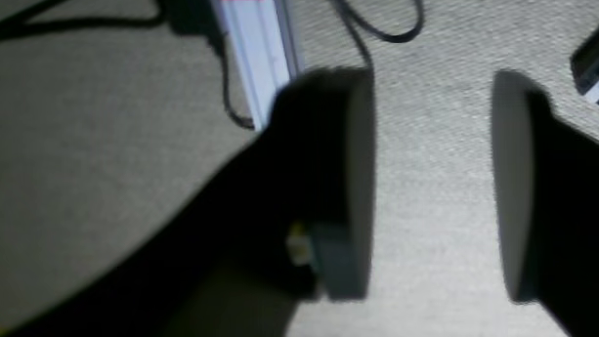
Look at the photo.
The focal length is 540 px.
What's the depth to the spot at pixel (x=467, y=260)? Roughly is fine. Answer in a sentence.
=> From where the picture was taken, the spot at pixel (x=467, y=260) is about 33 in away.
Tell me the distance from the viewpoint to the spot at pixel (x=91, y=130). Roughly is fine. Answer in a sentence.
=> The spot at pixel (x=91, y=130) lies at roughly 35 in from the camera.
Is the separation between the spot at pixel (x=60, y=294) and the camera under 60 in? Reply YES or NO.
=> YES
Checking: how far is the spot at pixel (x=143, y=193) from my camera right now? Roughly is fine. Answer in a sentence.
=> The spot at pixel (x=143, y=193) is at a depth of 38 in.
Depth estimate for the spot at pixel (x=421, y=141), please. Roughly is fine. Answer in a sentence.
=> From the viewpoint of this photo, the spot at pixel (x=421, y=141) is 28 in away.
need distance the spot at pixel (x=412, y=90) to the spot at pixel (x=91, y=130)
Roughly is fine. Answer in a sentence.
=> Taking depth into account, the spot at pixel (x=412, y=90) and the spot at pixel (x=91, y=130) are 19 in apart.
Please report the distance between the lens and the spot at pixel (x=477, y=147). Roughly is fine. Answer in a sentence.
=> The camera sees the spot at pixel (x=477, y=147) at a depth of 28 in.
how far away is the spot at pixel (x=143, y=193) from the spot at pixel (x=421, y=141)
Roughly is fine. Answer in a sentence.
=> The spot at pixel (x=421, y=141) and the spot at pixel (x=143, y=193) sit about 19 in from each other.
